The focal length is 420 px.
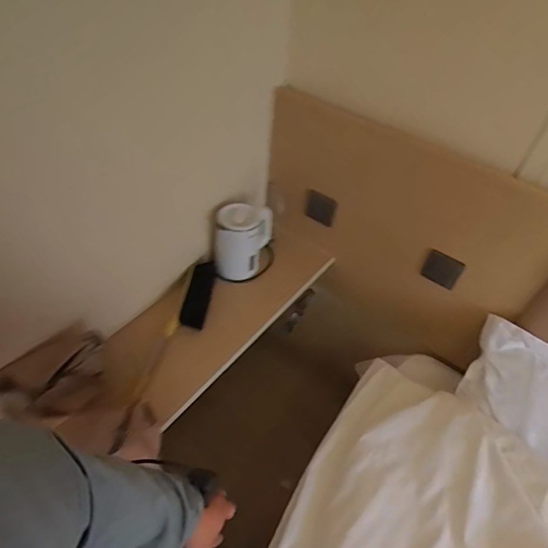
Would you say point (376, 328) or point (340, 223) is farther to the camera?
point (376, 328)

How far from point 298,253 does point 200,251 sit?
11.52 inches

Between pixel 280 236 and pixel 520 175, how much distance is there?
59.6 centimetres

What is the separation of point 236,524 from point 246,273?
0.75 meters

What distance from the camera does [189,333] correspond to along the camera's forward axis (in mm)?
990

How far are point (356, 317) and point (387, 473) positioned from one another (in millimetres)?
512

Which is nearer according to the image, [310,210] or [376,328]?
[310,210]

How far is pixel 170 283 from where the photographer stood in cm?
106.3

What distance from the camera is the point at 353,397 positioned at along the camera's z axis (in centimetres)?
107.7

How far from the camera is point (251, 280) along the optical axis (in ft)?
3.71

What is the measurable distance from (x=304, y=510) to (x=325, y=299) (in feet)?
2.24

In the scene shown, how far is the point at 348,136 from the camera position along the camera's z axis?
36.66 inches

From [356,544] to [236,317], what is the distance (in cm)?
54.1

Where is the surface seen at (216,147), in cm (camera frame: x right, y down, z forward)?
(-9.9, -21.9, 72.4)

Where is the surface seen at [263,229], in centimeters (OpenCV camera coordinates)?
(-2.9, -11.7, 110.1)

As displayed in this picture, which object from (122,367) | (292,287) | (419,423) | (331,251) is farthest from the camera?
(331,251)

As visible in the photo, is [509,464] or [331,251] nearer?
[509,464]

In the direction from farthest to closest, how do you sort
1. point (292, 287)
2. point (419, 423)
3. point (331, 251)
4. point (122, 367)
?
point (331, 251) → point (292, 287) → point (419, 423) → point (122, 367)

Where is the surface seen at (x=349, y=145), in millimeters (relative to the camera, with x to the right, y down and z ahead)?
(172, -293, 953)

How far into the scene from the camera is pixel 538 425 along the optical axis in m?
0.94

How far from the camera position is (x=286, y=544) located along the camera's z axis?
0.86m

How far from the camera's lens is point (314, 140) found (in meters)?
0.95

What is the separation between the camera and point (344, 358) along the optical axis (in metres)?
1.40
